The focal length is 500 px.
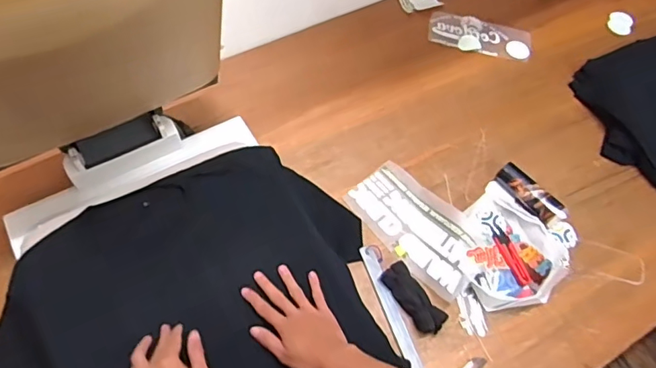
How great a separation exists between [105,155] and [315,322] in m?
0.482

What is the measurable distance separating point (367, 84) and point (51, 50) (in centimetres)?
63.3

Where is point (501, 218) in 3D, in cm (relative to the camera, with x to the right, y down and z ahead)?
(32.6, 6.5, 93.4)

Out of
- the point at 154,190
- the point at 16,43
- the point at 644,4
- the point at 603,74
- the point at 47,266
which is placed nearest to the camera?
the point at 16,43

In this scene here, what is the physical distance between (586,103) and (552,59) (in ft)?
0.543

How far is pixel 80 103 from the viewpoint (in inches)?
29.12

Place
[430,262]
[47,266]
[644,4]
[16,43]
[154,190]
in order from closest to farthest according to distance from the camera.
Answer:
[16,43] → [47,266] → [154,190] → [430,262] → [644,4]

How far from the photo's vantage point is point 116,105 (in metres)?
0.783

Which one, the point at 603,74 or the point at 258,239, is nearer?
the point at 258,239

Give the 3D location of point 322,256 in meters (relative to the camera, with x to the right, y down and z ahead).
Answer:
(-0.009, 0.115, 0.788)

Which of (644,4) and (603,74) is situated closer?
(603,74)

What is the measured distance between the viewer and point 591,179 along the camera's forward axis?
100.8 centimetres

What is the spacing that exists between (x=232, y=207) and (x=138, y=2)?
1.060ft

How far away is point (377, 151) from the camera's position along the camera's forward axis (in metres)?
1.004

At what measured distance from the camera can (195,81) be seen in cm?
83.2

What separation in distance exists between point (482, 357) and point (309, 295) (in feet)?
1.057

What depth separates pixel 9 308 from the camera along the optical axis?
76.1 cm

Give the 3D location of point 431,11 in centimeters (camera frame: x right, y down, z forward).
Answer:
(25.1, -42.1, 120.8)

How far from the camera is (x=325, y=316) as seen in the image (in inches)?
27.94

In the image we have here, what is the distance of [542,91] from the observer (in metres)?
1.108

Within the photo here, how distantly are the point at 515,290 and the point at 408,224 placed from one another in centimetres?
22.0

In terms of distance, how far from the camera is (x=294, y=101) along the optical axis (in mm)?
1085

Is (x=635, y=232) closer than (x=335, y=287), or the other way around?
(x=335, y=287)
